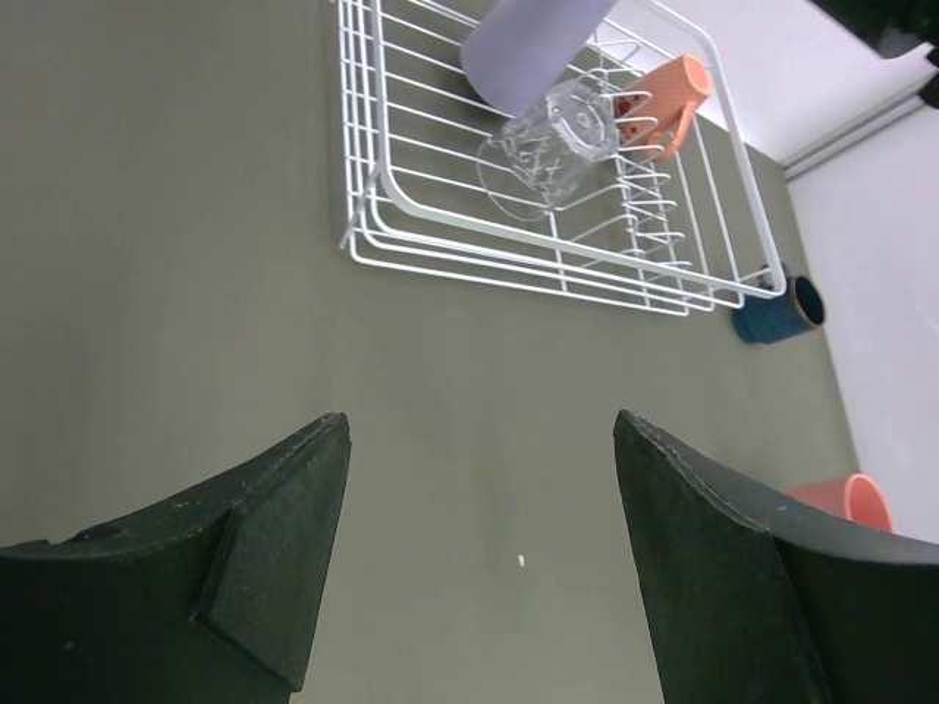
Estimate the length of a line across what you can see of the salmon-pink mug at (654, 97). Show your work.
Actual size ≈ 7.3 cm
Edge pixels: (632, 85), (692, 119)
Apparent size = sqrt((692 - 632)^2 + (119 - 85)^2) = 69 px
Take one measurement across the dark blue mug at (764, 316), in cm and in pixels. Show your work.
Actual size ≈ 9.9 cm
Edge pixels: (734, 327), (821, 296)
Apparent size = sqrt((821 - 734)^2 + (327 - 296)^2) = 92 px
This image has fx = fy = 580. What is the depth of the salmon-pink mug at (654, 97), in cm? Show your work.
Distance from the camera = focal length * actual size / apparent size = 580 * 7.3 / 69 = 61.4 cm
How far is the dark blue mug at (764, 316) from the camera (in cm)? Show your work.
Distance from the camera = focal length * actual size / apparent size = 580 * 9.9 / 92 = 62.4 cm
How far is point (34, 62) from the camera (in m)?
0.332
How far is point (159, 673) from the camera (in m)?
0.068
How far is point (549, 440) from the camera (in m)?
0.457
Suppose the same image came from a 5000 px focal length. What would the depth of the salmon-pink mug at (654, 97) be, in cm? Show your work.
Distance from the camera = focal length * actual size / apparent size = 5000 * 7.3 / 69 = 529.0 cm
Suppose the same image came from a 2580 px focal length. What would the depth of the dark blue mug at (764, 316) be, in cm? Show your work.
Distance from the camera = focal length * actual size / apparent size = 2580 * 9.9 / 92 = 277.6 cm
